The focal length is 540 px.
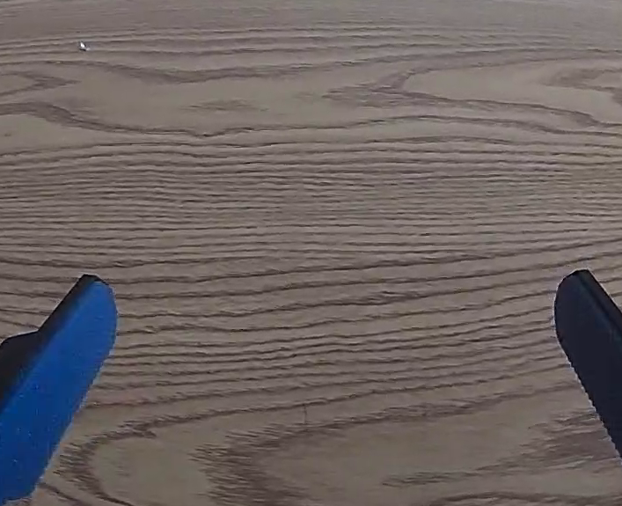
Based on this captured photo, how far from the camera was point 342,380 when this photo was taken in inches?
7.17

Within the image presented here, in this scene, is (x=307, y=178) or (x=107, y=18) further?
(x=107, y=18)

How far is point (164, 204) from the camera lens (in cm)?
21.5

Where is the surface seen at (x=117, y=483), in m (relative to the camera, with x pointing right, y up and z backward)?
(-0.062, -0.078, -0.159)

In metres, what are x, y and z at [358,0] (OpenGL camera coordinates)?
(0.028, 0.148, -0.294)

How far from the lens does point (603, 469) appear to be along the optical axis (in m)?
0.162

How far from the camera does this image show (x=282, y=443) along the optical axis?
0.170m

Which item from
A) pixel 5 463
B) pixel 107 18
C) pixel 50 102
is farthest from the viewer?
pixel 107 18

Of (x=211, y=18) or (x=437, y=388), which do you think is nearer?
(x=437, y=388)

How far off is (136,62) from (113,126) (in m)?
0.046

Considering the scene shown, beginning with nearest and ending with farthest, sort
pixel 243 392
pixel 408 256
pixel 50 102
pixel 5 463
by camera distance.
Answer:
1. pixel 5 463
2. pixel 243 392
3. pixel 408 256
4. pixel 50 102

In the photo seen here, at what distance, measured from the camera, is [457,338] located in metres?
0.191

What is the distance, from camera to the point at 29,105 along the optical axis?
0.241 meters

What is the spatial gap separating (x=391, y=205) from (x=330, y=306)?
0.052 meters

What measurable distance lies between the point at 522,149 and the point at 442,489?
0.157 m

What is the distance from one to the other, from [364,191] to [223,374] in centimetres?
9.5

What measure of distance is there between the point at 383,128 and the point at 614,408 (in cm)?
18.1

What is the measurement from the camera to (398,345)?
0.189m

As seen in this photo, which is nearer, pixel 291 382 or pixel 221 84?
pixel 291 382

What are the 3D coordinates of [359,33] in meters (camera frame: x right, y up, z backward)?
(0.027, 0.120, -0.278)

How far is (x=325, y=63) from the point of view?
26.3 centimetres

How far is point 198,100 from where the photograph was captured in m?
0.246

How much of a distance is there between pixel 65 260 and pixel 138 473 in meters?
0.088
